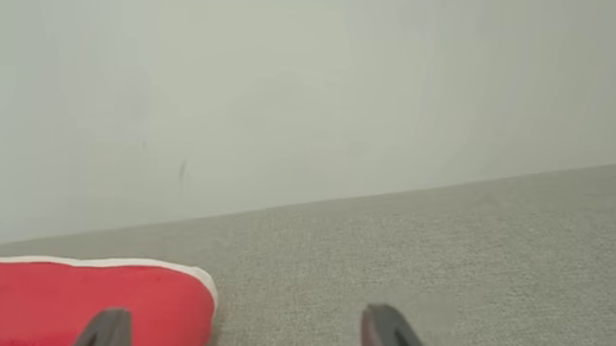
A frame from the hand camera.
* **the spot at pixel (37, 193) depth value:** 63.3 centimeters.
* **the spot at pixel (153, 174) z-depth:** 63.1 centimeters.
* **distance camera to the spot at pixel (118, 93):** 60.8 centimeters.
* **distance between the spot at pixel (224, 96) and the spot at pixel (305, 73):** 8.4 centimeters.
